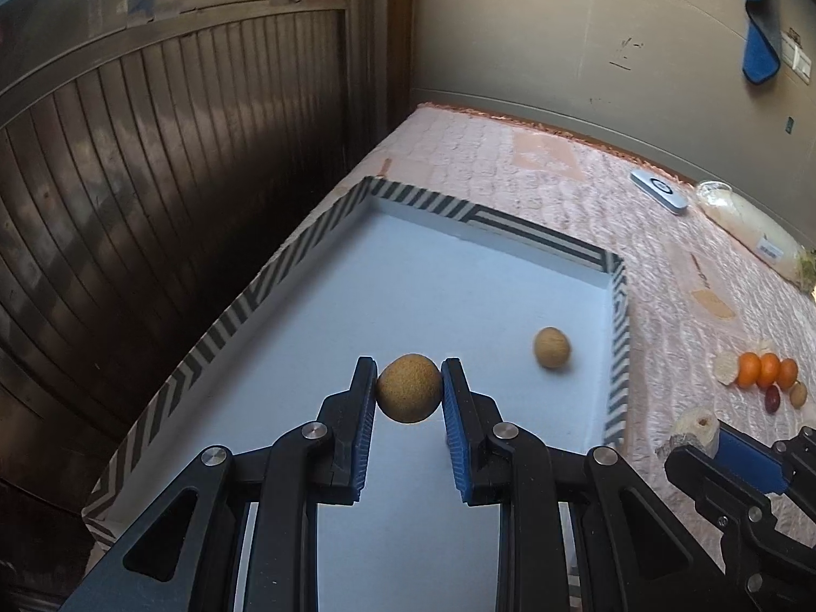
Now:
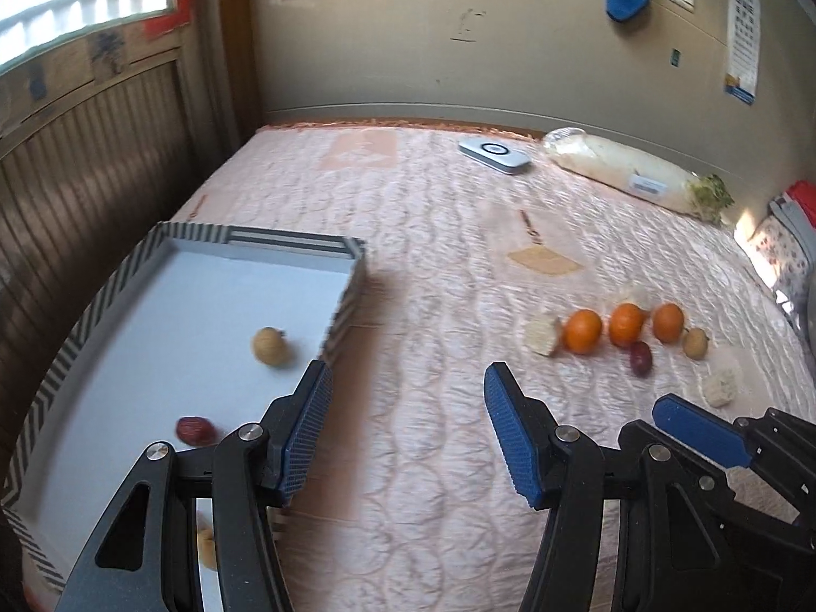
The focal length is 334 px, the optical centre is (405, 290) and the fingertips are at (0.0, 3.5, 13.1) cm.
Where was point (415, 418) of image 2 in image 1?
[660, 427]
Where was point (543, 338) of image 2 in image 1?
[728, 371]
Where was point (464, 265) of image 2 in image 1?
[667, 296]
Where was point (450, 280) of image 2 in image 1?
[663, 308]
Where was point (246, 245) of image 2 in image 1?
[487, 229]
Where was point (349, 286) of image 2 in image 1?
[618, 302]
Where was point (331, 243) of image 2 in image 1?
[589, 251]
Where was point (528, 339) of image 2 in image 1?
[715, 369]
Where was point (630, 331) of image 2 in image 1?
[772, 376]
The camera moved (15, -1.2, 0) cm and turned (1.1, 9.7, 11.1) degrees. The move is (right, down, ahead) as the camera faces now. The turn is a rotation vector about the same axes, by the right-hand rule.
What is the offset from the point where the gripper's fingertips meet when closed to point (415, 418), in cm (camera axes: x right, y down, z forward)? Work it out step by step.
Same point in image 1: (660, 427)
Lens distortion: too large to triangulate
Depth by eye: about 18.7 cm
Right of the camera: about 0.5 cm
Down from the camera: about 7.6 cm
Offset = (right, down, depth) - fingertips = (0.5, 7.6, 18.7) - (0.0, 3.5, 13.1) = (0.5, 4.1, 5.6) cm
Between the fingers? no
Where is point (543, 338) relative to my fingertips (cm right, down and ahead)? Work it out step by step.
Same point in image 1: (728, 371)
Lens distortion: too large to triangulate
Depth by eye: about 21.4 cm
Right of the camera: about 9.5 cm
Down from the camera: about 3.3 cm
Offset = (right, down, depth) - fingertips = (9.5, 3.3, 21.4) - (0.0, 3.5, 13.1) = (9.5, -0.2, 8.3) cm
Between the fingers? no
